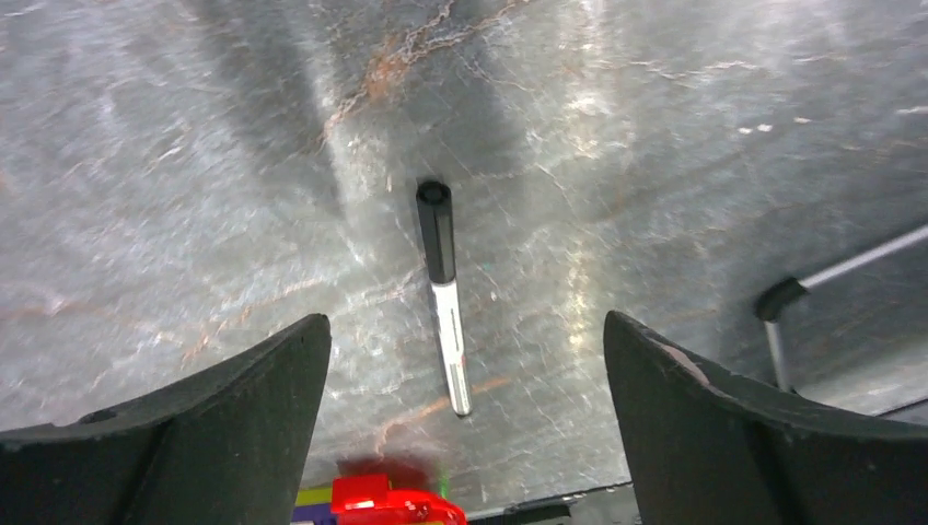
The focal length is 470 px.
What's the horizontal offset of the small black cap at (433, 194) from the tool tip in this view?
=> left by 0.011 meters
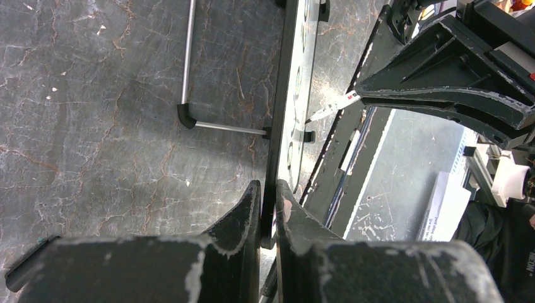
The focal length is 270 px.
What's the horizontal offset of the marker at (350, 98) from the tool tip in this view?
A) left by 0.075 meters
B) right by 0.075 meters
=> B
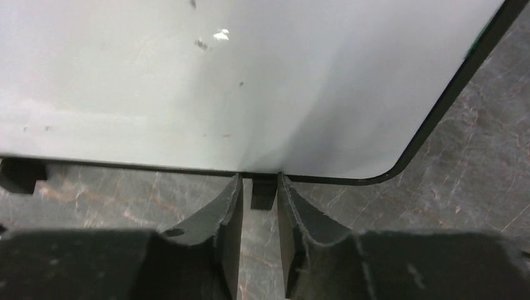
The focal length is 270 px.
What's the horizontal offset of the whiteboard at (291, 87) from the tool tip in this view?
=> right by 0.012 meters
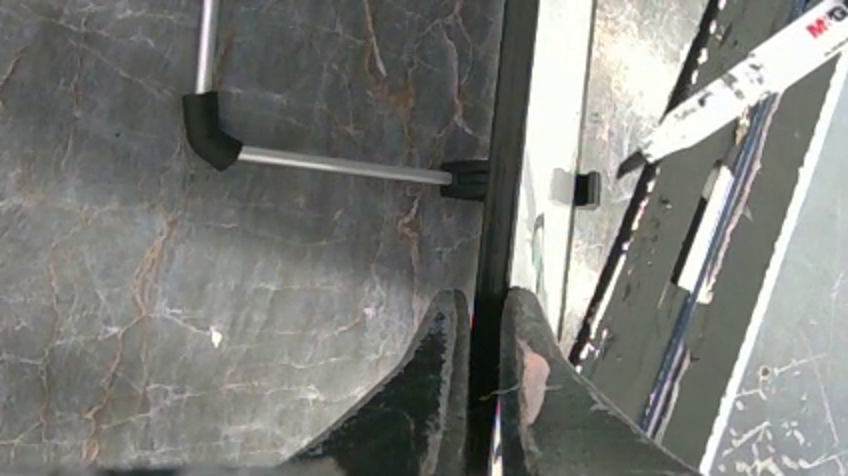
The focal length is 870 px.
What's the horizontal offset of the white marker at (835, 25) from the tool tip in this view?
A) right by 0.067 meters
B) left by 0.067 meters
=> A
